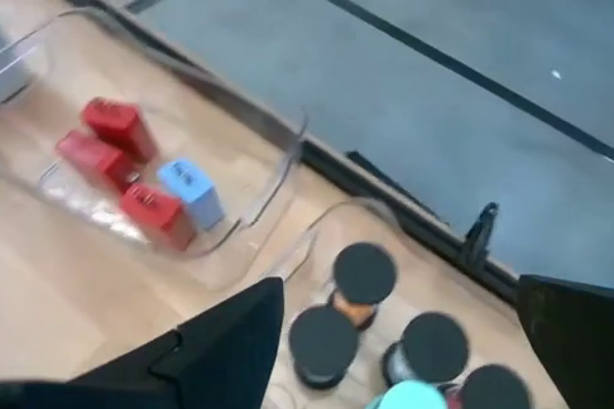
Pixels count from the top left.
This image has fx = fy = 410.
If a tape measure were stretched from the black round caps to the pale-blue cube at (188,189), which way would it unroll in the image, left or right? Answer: left
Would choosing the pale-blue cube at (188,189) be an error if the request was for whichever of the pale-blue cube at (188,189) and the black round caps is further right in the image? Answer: yes
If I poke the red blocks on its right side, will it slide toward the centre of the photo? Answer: no
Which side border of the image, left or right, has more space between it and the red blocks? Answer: right
